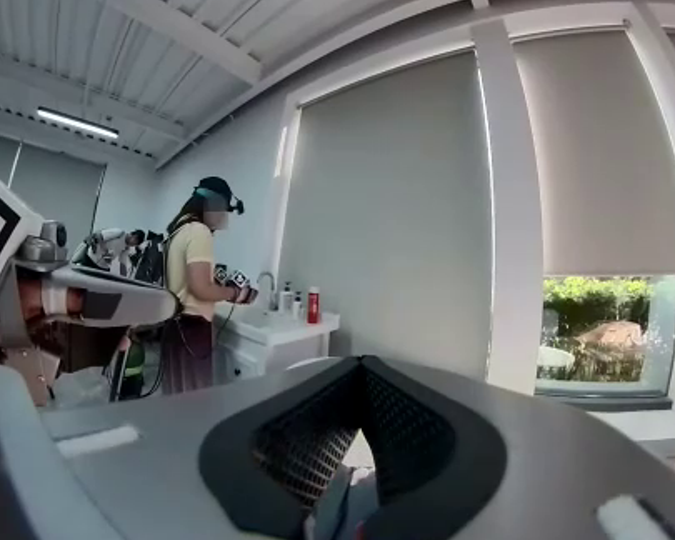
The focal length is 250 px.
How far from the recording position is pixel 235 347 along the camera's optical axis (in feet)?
3.965

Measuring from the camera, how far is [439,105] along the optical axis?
126.7cm

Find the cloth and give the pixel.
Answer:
(355, 505)

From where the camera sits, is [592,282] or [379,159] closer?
[592,282]

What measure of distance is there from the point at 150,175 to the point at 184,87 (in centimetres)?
244.0

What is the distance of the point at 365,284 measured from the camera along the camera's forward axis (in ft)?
5.003

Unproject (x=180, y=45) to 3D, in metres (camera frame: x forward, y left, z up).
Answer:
(1.571, 1.475, 1.930)

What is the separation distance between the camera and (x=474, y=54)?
1111 mm

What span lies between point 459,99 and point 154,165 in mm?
5022

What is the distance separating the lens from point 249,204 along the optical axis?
216.1 centimetres

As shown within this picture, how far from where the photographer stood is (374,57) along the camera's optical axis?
4.537 feet

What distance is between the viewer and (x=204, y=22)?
4.407 feet

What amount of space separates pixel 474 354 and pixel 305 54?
2.313m

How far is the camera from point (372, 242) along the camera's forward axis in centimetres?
151.1

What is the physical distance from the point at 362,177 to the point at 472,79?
946 mm

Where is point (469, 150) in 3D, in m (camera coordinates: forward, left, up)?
(1.165, -0.713, 0.640)

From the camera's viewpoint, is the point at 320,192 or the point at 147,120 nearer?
the point at 320,192

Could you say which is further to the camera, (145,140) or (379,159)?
(145,140)
